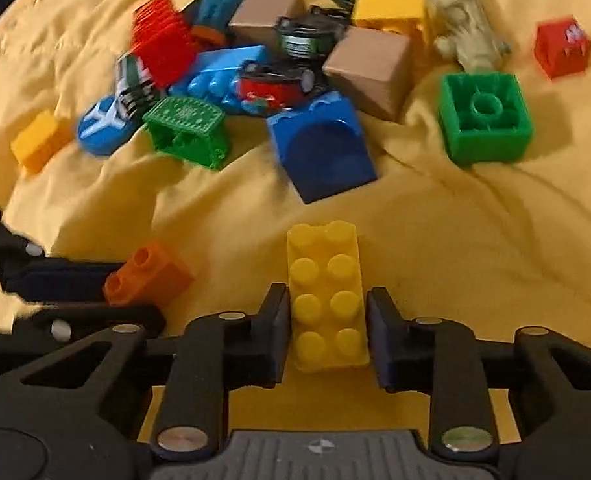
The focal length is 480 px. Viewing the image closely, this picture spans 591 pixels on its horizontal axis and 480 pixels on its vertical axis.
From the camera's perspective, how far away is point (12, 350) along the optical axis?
127 mm

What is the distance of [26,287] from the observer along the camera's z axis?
16.5 centimetres

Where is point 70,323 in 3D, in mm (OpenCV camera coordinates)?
(-78, 30, 153)

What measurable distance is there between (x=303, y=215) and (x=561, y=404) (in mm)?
138

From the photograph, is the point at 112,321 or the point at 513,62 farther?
the point at 513,62

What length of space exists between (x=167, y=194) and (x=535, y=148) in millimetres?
160

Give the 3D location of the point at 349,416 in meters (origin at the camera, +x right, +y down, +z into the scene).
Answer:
(0.017, 0.059, 0.152)

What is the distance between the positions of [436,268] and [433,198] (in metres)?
0.028

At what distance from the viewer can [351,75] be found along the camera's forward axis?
186mm

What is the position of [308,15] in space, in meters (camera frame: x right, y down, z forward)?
(0.005, -0.108, 0.217)

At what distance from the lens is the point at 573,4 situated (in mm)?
201

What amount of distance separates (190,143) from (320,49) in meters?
0.072

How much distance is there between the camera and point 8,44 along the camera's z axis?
0.329m

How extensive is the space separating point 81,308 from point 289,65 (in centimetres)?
13.0

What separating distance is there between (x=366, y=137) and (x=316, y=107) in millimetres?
27

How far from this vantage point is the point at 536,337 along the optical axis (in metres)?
0.088

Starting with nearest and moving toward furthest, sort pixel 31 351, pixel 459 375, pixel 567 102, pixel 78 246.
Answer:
pixel 459 375
pixel 31 351
pixel 567 102
pixel 78 246

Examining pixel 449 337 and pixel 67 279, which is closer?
pixel 449 337

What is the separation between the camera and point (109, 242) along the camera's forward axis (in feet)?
0.674

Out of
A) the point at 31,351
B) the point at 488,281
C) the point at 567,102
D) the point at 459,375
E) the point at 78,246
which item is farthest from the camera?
the point at 78,246

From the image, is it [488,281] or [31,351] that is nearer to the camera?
[31,351]

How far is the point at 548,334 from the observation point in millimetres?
88

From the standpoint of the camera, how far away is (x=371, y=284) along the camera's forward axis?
17.0cm
